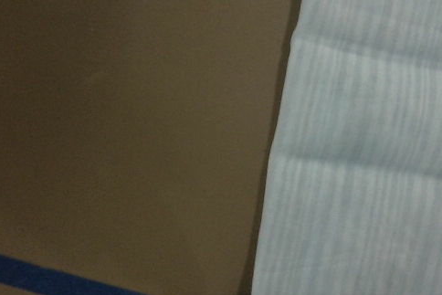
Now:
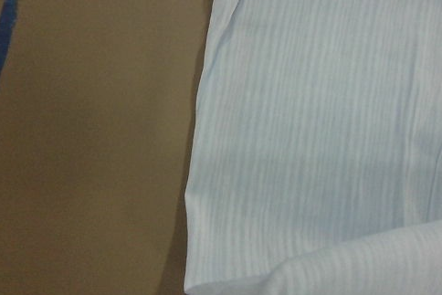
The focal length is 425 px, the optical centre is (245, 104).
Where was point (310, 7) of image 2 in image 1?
out of view
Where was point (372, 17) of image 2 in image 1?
out of view
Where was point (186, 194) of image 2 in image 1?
out of view
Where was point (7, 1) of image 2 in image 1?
out of view
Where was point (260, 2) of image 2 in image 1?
out of view
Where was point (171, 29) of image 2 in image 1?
out of view
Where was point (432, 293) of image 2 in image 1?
out of view
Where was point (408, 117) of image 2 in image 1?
out of view
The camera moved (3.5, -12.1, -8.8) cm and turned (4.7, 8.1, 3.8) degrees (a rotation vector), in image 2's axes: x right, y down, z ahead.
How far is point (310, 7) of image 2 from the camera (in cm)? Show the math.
Same point in image 1: out of view, so can't triangulate
Estimated depth ≈ 28.8 cm
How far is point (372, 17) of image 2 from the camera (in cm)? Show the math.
Same point in image 1: out of view, so can't triangulate
Estimated depth ≈ 29.4 cm
